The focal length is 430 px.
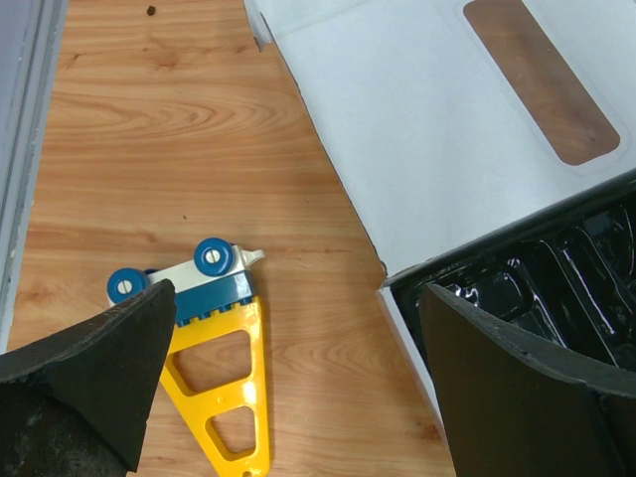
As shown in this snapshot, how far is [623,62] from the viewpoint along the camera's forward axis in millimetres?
313

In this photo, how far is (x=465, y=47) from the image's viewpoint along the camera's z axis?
324 mm

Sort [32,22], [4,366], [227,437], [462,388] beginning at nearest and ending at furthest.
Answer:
1. [4,366]
2. [462,388]
3. [227,437]
4. [32,22]

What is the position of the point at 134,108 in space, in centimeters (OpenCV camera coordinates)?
(-16.7, -11.8, 38.4)

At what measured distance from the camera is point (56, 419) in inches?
2.89

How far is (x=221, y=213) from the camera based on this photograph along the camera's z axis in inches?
14.17

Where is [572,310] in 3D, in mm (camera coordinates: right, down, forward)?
(169, 48, 290)

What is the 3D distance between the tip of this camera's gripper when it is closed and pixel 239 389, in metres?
0.189

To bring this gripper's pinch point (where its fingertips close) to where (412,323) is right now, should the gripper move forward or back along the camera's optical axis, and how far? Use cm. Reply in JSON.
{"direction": "forward", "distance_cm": 13.6}

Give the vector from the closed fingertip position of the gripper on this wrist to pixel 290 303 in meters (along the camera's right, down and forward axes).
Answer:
(-0.015, 0.033, 0.192)

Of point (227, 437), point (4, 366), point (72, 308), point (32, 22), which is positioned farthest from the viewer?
point (32, 22)

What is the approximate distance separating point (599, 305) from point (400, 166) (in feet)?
0.522

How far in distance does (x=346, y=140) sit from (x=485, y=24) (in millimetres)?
142

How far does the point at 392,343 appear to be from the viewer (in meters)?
0.332

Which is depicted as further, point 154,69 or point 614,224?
point 154,69

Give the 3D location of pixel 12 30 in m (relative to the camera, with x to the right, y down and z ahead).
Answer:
(-0.325, -0.221, 0.441)

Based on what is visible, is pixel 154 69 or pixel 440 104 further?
pixel 154 69

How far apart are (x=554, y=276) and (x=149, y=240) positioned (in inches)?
12.16

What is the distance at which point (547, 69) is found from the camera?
1.038 ft

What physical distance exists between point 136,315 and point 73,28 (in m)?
0.416

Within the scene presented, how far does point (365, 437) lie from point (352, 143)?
21.6 centimetres

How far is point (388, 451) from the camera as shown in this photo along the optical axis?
1.034 feet

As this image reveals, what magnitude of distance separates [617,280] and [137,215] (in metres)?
0.364

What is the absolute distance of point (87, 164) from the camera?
0.374 metres

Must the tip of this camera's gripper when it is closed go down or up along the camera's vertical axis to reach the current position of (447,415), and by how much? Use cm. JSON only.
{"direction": "down", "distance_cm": 3.1}

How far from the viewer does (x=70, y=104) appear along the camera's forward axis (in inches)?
15.24

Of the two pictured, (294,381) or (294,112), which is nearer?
(294,381)
